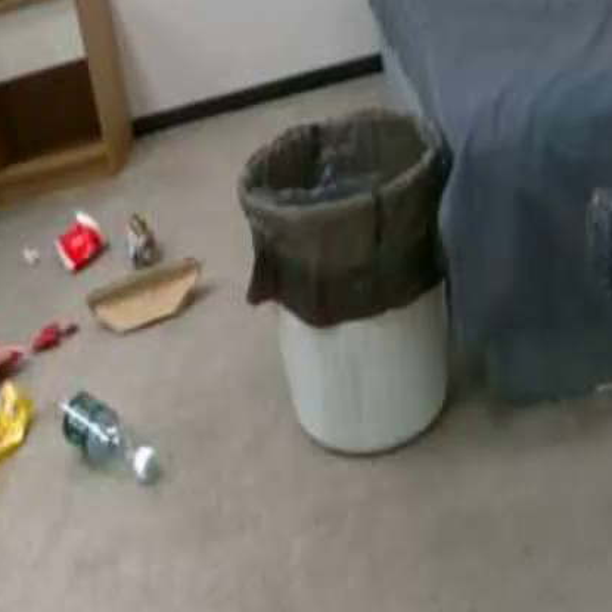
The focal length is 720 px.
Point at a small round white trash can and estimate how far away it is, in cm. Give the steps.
Location: (370, 375)
Edges: (290, 385), (448, 363)
Apparent span = √((448 − 290)² + (385 − 363)²) = 160 px
Physical span ≈ 19.0 cm
Distance from the camera = focal length × physical span ÷ apparent span = 720 × 19.0 ÷ 160 = 85.5 cm
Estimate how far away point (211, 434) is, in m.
0.97
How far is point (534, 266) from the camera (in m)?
0.75
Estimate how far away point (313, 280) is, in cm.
79.6
